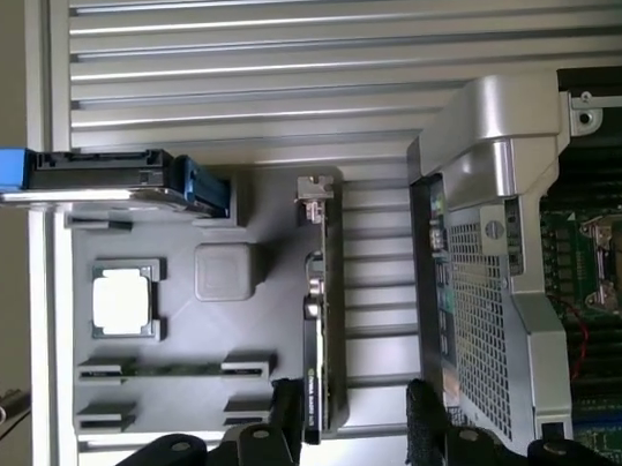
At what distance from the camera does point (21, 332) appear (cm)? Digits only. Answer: 123.4
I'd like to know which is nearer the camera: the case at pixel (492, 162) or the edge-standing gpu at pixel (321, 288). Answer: case
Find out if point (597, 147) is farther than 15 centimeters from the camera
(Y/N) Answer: Y.
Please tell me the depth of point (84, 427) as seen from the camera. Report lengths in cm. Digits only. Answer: 34.1
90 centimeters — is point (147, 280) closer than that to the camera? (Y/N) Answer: Y.
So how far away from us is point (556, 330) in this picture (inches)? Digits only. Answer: 7.8
